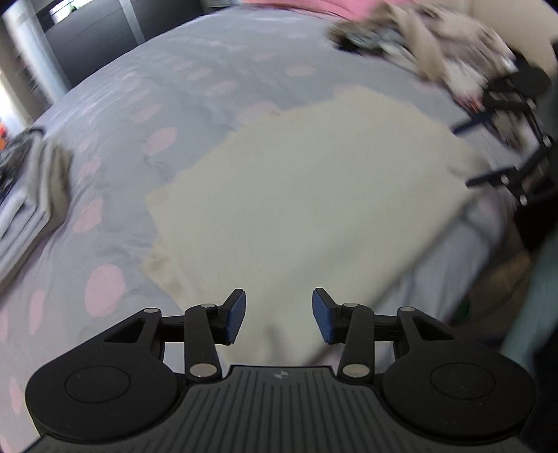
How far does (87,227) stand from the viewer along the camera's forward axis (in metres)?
0.325

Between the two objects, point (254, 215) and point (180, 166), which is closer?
point (254, 215)

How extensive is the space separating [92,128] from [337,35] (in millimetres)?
734

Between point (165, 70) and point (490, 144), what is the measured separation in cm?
86.2

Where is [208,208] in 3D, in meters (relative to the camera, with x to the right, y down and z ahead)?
(-0.088, -0.027, 0.301)

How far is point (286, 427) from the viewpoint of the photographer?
0.042 m

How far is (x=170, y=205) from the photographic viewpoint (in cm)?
31.6

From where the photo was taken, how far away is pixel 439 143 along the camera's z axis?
1.059 feet

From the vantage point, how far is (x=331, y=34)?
0.604m

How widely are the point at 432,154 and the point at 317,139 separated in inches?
6.64

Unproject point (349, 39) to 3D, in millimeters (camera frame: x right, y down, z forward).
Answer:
(174, -490, 511)

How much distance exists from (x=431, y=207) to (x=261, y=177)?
0.698ft

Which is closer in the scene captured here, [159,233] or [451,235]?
[451,235]

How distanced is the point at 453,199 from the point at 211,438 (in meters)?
0.339

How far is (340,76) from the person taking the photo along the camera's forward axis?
0.452 meters

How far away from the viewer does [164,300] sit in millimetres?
253

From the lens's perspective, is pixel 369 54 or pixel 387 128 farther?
pixel 369 54

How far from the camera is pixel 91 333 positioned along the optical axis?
0.780 feet

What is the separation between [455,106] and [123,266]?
0.610m

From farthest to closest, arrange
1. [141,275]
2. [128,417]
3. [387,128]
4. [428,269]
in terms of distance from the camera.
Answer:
1. [387,128]
2. [141,275]
3. [428,269]
4. [128,417]

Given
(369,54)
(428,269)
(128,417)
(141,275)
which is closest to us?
(128,417)

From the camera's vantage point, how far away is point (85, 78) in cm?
152.2

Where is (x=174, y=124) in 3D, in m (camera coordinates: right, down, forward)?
(-0.201, -0.202, 0.429)
